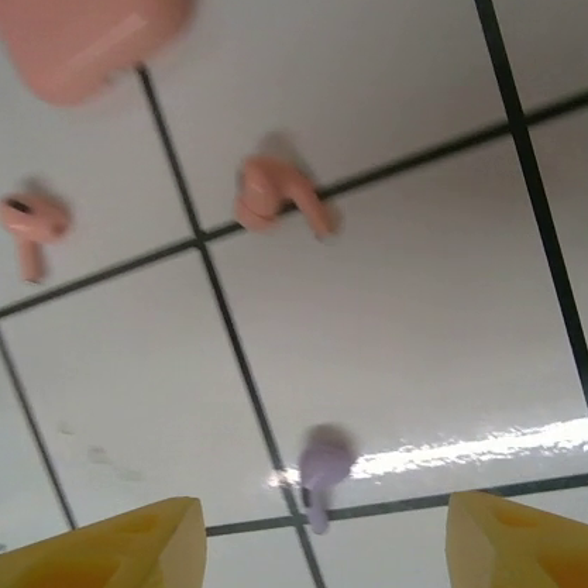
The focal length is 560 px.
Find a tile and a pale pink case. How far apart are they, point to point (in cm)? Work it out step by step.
Tile: pixel (358, 71), depth ≈ 15.3 cm
Pale pink case: pixel (74, 28), depth ≈ 15.8 cm
Difference across the image ≈ 8.2 cm
Depth difference = 15.8 - 15.3 = 0.5 cm
Distance = √(difference across the image² + depth difference²) = √(8.2² + 0.5²) = 8.2 cm
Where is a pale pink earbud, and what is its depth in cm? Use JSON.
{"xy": [38, 220], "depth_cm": 18.8}
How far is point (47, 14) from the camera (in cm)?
16.0
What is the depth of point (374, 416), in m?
0.173
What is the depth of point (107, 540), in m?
0.073
